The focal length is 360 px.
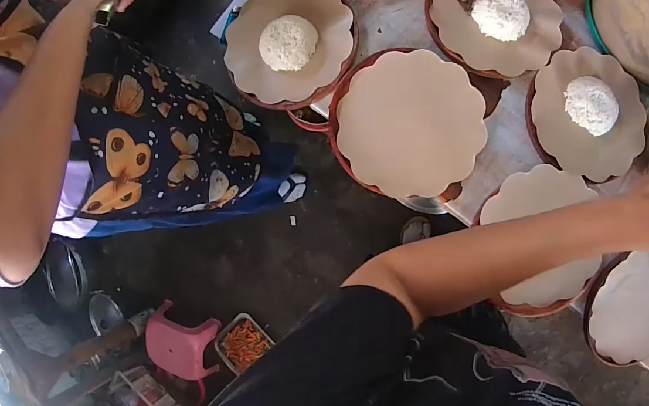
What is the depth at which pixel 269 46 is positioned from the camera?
56.4 cm

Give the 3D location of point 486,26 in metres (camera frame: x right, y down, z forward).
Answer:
(0.267, -0.302, 0.516)

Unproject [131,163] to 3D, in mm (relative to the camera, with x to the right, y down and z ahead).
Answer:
(-320, -59, 530)

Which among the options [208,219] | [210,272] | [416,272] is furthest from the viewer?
[210,272]

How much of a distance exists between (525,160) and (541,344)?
1.092 meters

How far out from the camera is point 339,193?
1.376m

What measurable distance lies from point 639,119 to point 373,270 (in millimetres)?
584

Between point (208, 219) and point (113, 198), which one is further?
point (208, 219)

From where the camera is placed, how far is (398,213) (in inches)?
52.24

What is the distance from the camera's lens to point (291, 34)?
0.556m

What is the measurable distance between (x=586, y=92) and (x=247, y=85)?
0.590 meters

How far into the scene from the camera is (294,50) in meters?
0.563

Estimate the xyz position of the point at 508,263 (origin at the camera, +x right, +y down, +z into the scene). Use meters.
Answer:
(0.139, 0.048, 0.248)

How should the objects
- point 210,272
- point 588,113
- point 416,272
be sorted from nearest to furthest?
1. point 416,272
2. point 588,113
3. point 210,272

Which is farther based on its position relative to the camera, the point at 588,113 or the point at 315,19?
the point at 315,19

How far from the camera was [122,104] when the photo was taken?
0.484 meters

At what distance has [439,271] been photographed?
10.63 inches

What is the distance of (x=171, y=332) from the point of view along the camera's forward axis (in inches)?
57.05

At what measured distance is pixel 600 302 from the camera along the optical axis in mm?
494

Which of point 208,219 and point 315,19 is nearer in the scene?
point 315,19

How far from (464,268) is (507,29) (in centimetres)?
45.2

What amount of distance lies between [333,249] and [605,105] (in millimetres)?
1130

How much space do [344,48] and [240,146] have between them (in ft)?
1.300
